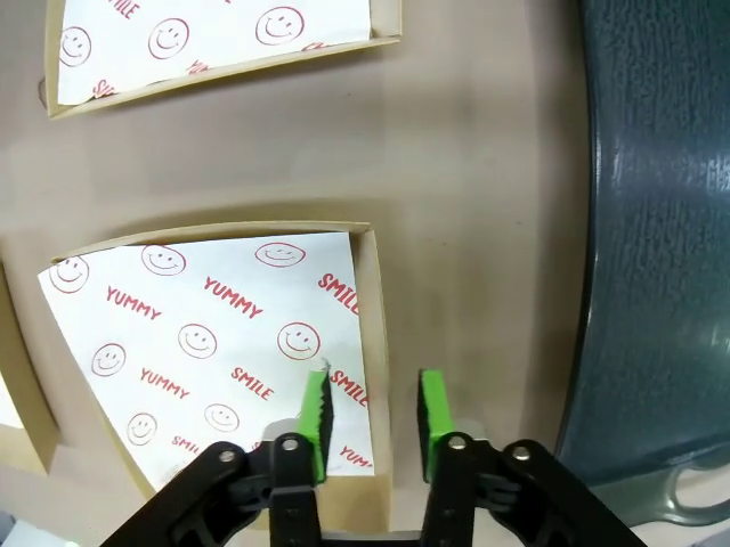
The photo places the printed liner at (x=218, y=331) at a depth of 16cm.
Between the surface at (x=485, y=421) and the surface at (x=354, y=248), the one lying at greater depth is the surface at (x=485, y=421).
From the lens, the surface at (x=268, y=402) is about 18cm away.
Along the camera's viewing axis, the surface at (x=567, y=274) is 15cm out.
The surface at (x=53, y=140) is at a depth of 14cm.
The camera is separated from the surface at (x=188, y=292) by 15cm.
